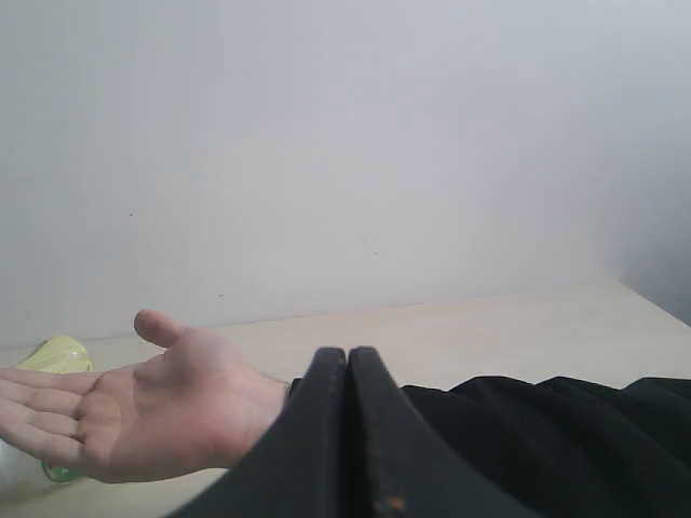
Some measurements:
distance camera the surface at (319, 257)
around 71.0 cm
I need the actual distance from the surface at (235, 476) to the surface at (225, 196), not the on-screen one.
around 62.2 cm
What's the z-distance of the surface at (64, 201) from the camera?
around 65.5 cm
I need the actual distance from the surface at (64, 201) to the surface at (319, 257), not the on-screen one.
around 32.1 cm
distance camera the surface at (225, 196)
around 67.1 cm
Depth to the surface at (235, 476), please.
around 6.9 cm
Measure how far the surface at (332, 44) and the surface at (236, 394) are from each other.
around 45.9 cm
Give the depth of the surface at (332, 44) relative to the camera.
around 62.0 cm
